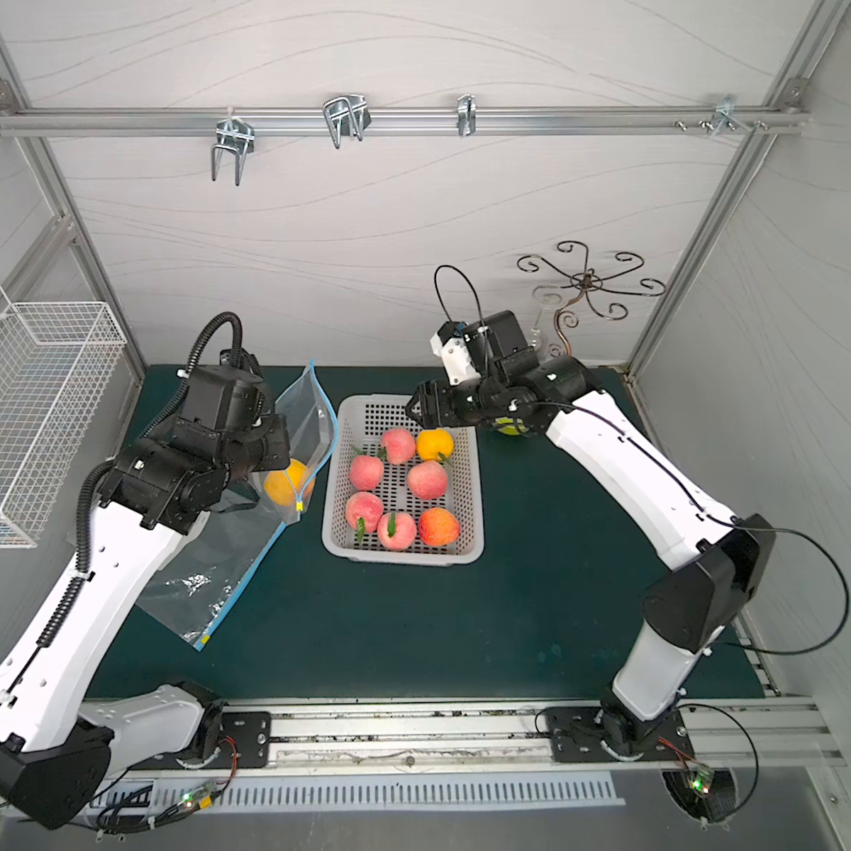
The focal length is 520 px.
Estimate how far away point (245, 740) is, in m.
0.75
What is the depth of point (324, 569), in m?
0.92
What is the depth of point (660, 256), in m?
1.05
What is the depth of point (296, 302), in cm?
112.3
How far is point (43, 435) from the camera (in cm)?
61.7
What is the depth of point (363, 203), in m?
0.95
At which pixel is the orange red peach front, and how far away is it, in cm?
(438, 527), 90.3 cm
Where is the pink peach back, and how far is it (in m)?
(398, 445), 1.016 m
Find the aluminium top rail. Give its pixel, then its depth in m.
(679, 121), 0.801 m
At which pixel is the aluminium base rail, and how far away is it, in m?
(449, 732), 0.765 m
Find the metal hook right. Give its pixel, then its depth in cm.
(724, 114), 78.0 cm
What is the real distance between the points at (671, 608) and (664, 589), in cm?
2.2
